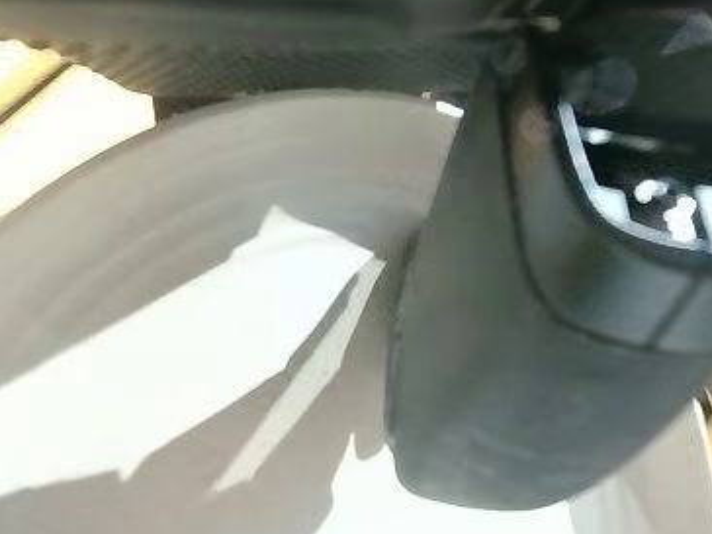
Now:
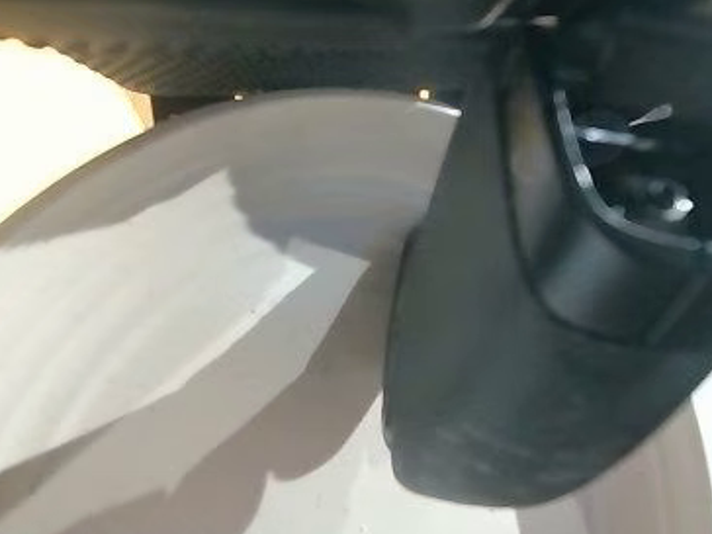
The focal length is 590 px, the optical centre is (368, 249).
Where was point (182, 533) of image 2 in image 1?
out of view
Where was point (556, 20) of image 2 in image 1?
on the gripper
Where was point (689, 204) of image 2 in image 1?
on the gripper
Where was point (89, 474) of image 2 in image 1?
out of view
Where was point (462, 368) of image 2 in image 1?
on the gripper
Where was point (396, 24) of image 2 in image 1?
on the gripper
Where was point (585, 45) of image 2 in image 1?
on the gripper
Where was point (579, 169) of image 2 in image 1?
on the gripper
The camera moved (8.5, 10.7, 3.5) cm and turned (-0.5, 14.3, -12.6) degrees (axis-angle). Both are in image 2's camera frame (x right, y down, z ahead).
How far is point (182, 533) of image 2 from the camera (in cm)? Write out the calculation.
In image 1: out of view, so can't triangulate
Depth by eye ≈ 11.6 cm
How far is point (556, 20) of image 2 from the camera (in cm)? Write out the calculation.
In image 1: it moves with the camera, so can't triangulate
Depth by eye ≈ 6.2 cm
